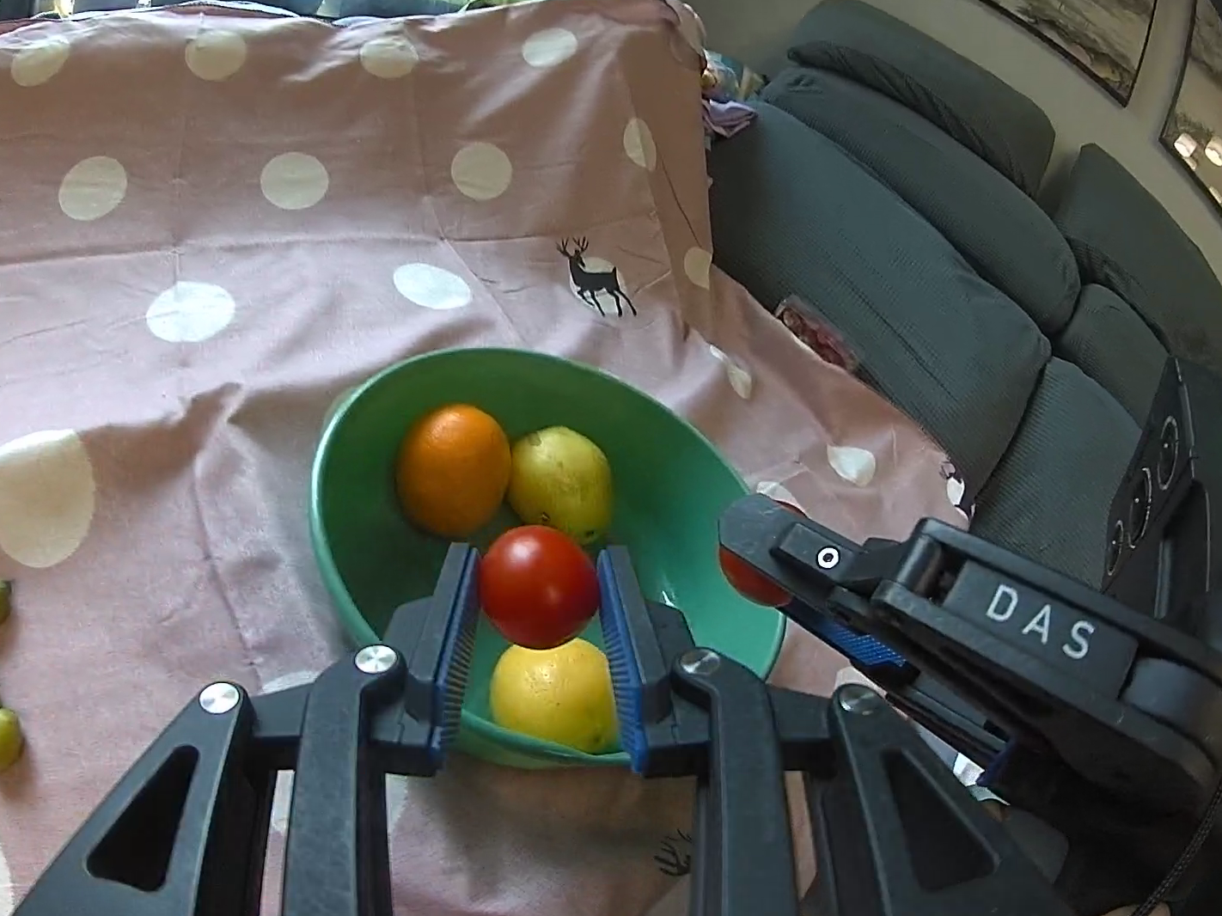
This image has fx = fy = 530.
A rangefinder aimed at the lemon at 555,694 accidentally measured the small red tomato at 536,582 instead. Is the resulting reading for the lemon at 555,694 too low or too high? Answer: too low
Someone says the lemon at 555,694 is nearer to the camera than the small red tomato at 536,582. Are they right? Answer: no
